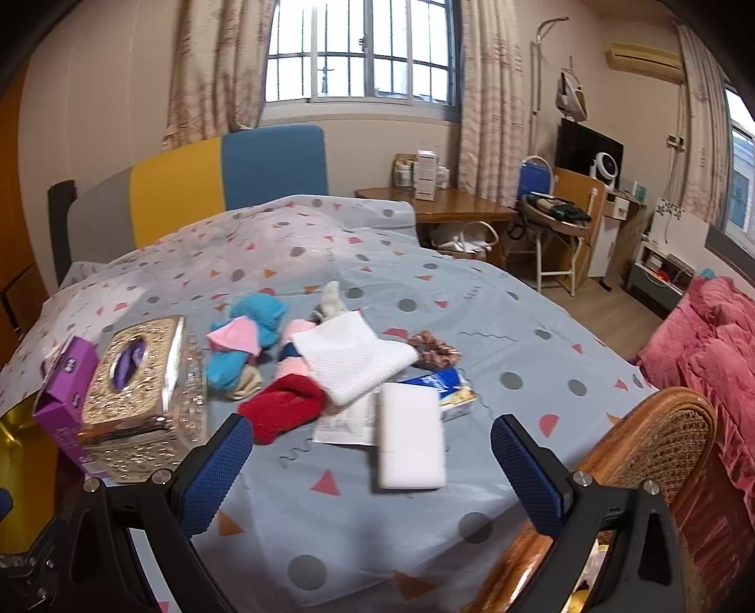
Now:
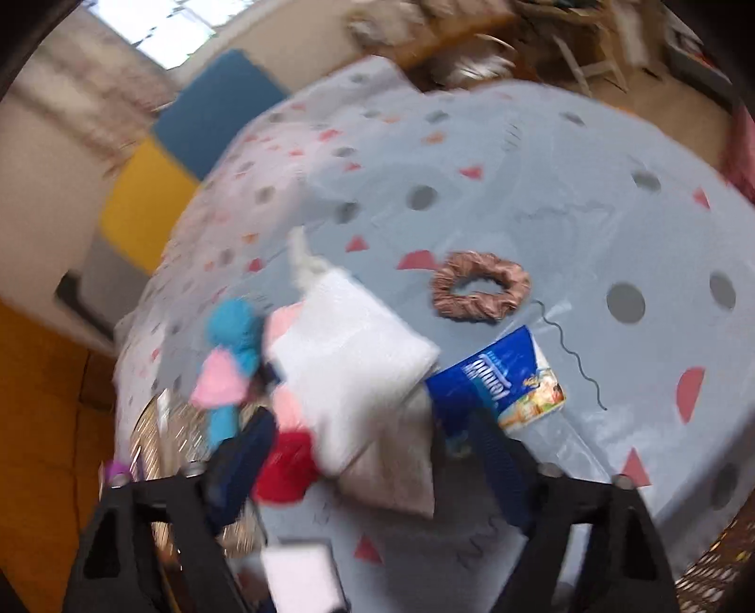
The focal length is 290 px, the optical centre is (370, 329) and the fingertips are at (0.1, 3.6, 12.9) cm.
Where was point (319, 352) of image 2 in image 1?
[332, 347]
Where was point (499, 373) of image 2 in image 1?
[441, 382]
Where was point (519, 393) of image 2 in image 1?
[451, 391]
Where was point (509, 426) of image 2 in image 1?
[446, 405]
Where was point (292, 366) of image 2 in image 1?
[309, 350]
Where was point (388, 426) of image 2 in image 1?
[375, 391]
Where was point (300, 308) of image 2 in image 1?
[321, 323]
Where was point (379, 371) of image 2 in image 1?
[374, 363]
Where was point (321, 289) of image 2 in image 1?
[342, 318]
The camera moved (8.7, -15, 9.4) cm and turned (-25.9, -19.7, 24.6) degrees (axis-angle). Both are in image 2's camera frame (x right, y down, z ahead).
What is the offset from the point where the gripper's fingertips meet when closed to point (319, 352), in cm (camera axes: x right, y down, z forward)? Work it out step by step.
Match in image 1: (332, 347)
Lens distortion: small
Without the rotation = (332, 347) rotated by (25.9, 19.7, -24.6) degrees = (414, 205)
Shift in y = 205 - 352 = -147 px
Pixels from centre = 205 - 329 = -124 px
Depth = (focal length * move down - pixels from centre * move ahead) / shift = (290 * (-15) - (-124) * 9.4) / (-147) = (-4350 - (-1165.6)) / (-147) = -3184.4 / (-147) = 21.7 cm
Right of the camera = (x - centre x) * depth / focal length = (319 - 370) * 21.7 / 290 = -3.8 cm
Down from the camera = (y - centre y) * depth / focal length = (352 - 329) * 21.7 / 290 = 1.7 cm
Offset = (right, down, depth) - fingertips = (-3.8, 1.7, 21.7) - (0.1, 3.6, 12.9) = (-3.9, -1.9, 8.8) cm
Between the fingers? no
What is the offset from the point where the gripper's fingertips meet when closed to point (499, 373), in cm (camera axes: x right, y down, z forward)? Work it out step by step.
Match in image 1: (441, 382)
Lens distortion: small
Without the rotation = (441, 382) rotated by (25.9, 19.7, -24.6) degrees = (556, 180)
Shift in y = 180 - 373 = -193 px
Pixels from centre = 180 - 329 = -149 px
Depth = (focal length * move down - pixels from centre * move ahead) / shift = (290 * (-15) - (-149) * 9.4) / (-193) = (-4350 - (-1400.6)) / (-193) = -2949.4 / (-193) = 15.3 cm
Right of the camera ≈ 7.4 cm
Down from the camera ≈ 2.5 cm
Offset = (right, down, depth) - fingertips = (7.4, 2.5, 15.3) - (0.1, 3.6, 12.9) = (7.3, -1.1, 2.4) cm
Between the fingers? no
